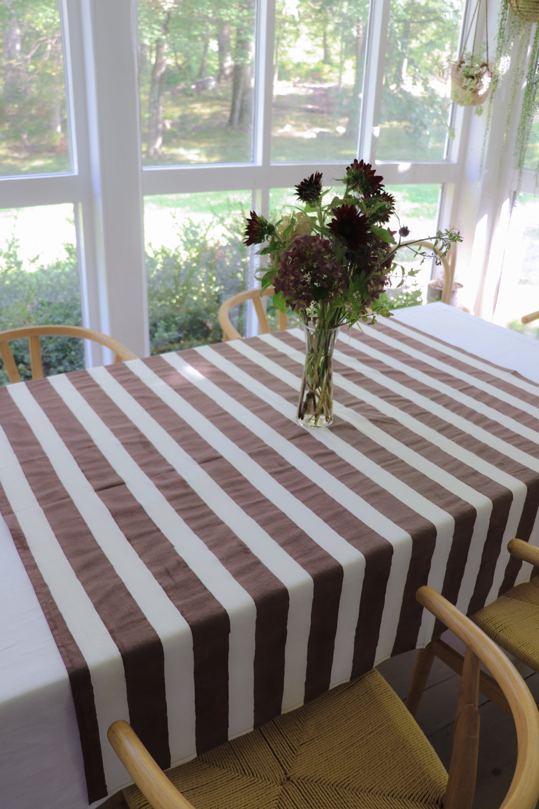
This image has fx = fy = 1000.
What depth would a depth sensor at the camera report for the hanging planter seen at (470, 81) in m? Number only. Answer: 3.64
Please tell me the depth of the clear glass vase seen at (318, 378) as seen from the camera. (Unit: m) Number only. Answer: 2.06
i need the depth for the spot at (101, 204)
(Unit: m) Number only. Answer: 3.11
does the flower bouquet exceed 1 metre in distance from the camera Answer: Yep.
